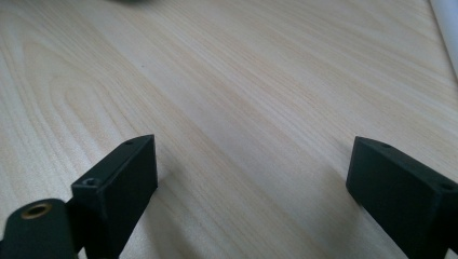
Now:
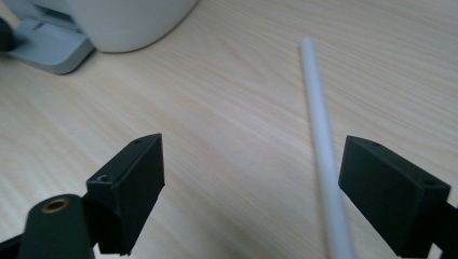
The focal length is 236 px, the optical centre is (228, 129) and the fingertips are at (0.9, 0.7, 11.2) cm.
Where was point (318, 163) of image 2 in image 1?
out of view
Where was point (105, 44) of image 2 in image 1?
out of view
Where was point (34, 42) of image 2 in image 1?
out of view
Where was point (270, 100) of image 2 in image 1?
[394, 52]
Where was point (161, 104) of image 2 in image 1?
[251, 43]
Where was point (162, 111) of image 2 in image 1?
[253, 51]
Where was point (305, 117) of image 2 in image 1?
[446, 75]
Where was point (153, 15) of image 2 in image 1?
out of view
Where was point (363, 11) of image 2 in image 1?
out of view
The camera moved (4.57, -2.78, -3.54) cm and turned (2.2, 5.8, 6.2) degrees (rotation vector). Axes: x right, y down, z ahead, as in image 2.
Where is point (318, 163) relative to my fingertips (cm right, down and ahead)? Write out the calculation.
In image 1: out of view, so can't triangulate
Estimated depth ~ 15.9 cm
Right of the camera = (x - centre x) * depth / focal length = (318 - 228) * 15.9 / 236 = 6.1 cm
Down from the camera = (y - centre y) * depth / focal length = (163 - 129) * 15.9 / 236 = 2.3 cm
From the fingertips = (right, down, depth) - fingertips = (6.1, 2.3, 15.9) - (0.9, 0.7, 11.2) = (5.2, 1.6, 4.7) cm
Is that point where the fingertips would close? no
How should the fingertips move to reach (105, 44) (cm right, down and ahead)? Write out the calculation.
In image 1: out of view, so can't triangulate
Estimated depth ~ 19.5 cm
Right of the camera ~ -10.3 cm
Down from the camera ~ -7.1 cm
From the fingertips = (right, down, depth) - fingertips = (-10.3, -7.1, 19.5) - (0.9, 0.7, 11.2) = (-11.2, -7.8, 8.3) cm
Is that point where the fingertips would close? no
